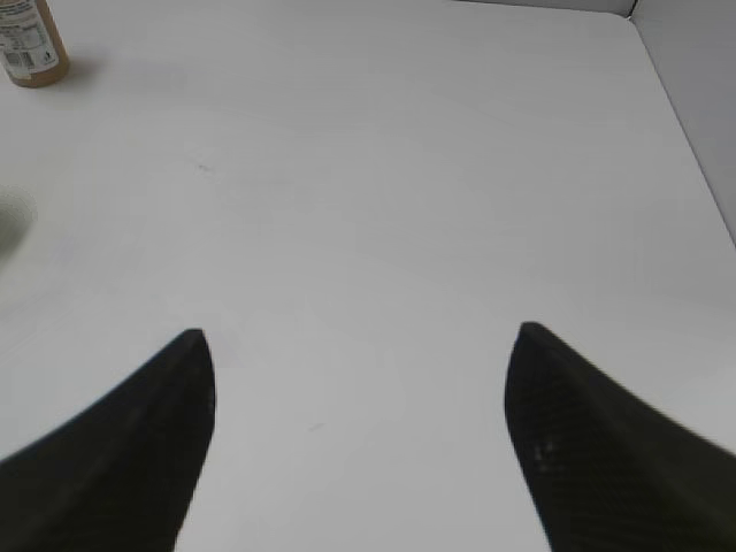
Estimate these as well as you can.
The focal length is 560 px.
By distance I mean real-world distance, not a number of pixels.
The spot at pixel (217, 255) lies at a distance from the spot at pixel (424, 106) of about 23 cm.
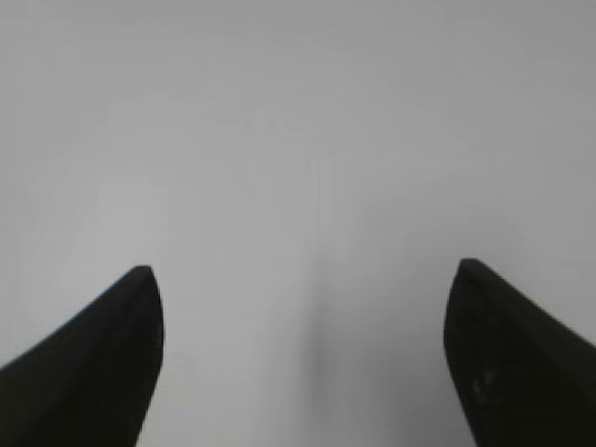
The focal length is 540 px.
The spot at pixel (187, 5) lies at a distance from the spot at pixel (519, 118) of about 19 cm.
